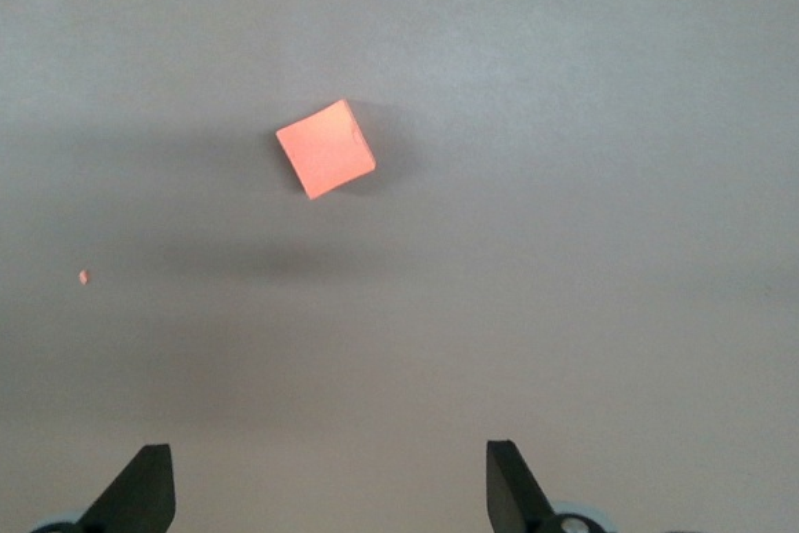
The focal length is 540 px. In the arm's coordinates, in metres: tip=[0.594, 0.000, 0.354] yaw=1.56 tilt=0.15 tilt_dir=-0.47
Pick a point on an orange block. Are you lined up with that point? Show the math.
Orange block: pixel (325, 148)
Spot straight below the gripper: (375, 225)
Offset right in the picture ~ -0.038 m
Offset up in the picture ~ 0.077 m
Picture right, in the arm's axes = (cos(yaw), sin(yaw)) = (cos(1.56), sin(1.56)) = (0.011, 1.000)
Picture up, in the arm's axes = (-sin(yaw), cos(yaw)) = (-1.000, 0.011)
Move = offset right * picture right + offset up * picture up = -0.038 * (0.011, 1.000) + 0.077 * (-1.000, 0.011) = (-0.077, -0.037) m
Target = tip + move = (0.594, 0.000) + (-0.077, -0.037) = (0.517, -0.037) m
Distance to move = sqrt((-0.077)**2 + (-0.037)**2) = 0.085 m
Lined up (within 0.02 m)? 0.085 >= 0.02, so no
